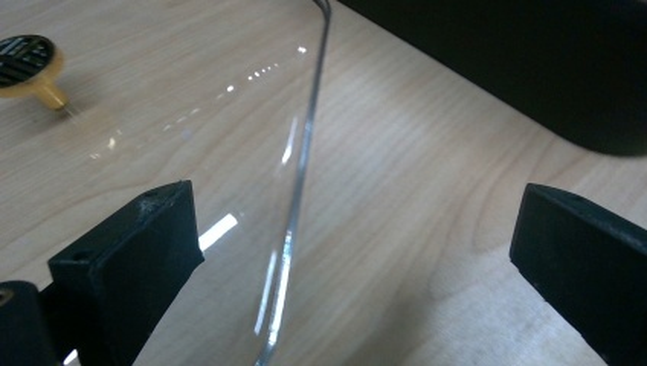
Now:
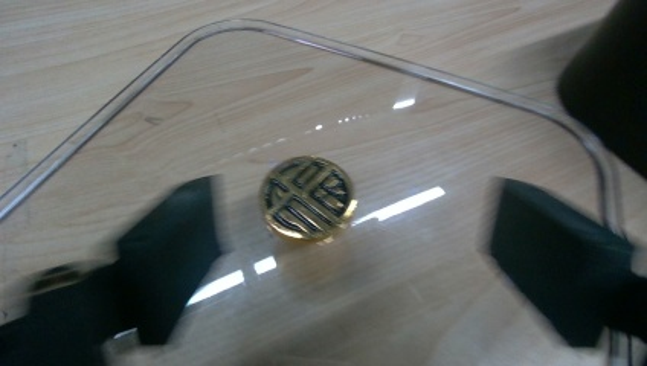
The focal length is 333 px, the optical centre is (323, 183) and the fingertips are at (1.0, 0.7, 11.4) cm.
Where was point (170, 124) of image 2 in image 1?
out of view
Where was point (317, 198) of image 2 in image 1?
[24, 61]
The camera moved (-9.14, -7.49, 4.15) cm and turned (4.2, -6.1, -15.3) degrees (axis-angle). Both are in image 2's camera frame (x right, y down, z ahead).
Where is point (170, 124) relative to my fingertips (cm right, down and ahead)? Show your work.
Match in image 1: out of view, so can't triangulate
Depth ≈ 17.3 cm
Right of the camera = (x − centre x) × depth ÷ focal length = (170 − 323) × 17.3 ÷ 333 = -7.9 cm
Down from the camera = (y − centre y) × depth ÷ focal length = (124 − 183) × 17.3 ÷ 333 = -3.1 cm
From the fingertips = (right, down, depth) − fingertips = (-7.9, -3.1, 17.3) − (1.0, 0.7, 11.4) = (-8.9, -3.8, 5.9) cm
Between the fingers? no
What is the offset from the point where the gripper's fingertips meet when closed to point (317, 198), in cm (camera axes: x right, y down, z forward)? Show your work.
Match in image 1: (24, 61)
Lens distortion: small
Without the rotation = (24, 61) rotated by (-4.2, 6.1, 15.3) degrees = (124, 34)
Parallax in x = 124 − 317 = -193 px
Pixels from centre = 124 − 323 = -199 px
Depth = (focal length × move right − pixels from centre × move ahead) ÷ parallax = (333 × (-9.14) − (-199) × 4.15) ÷ (-193) = (-3043.62 − (-825.85)) ÷ (-193) = -2217.77 ÷ (-193) = 11.5 cm
Right of the camera = (x − centre x) × depth ÷ focal length = (317 − 323) × 11.5 ÷ 333 = -0.2 cm
Down from the camera = (y − centre y) × depth ÷ focal length = (198 − 183) × 11.5 ÷ 333 = 0.5 cm
From the fingertips = (right, down, depth) − fingertips = (-0.2, 0.5, 11.5) − (1.0, 0.7, 11.4) = (-1.2, -0.2, 0.1) cm
Between the fingers? yes
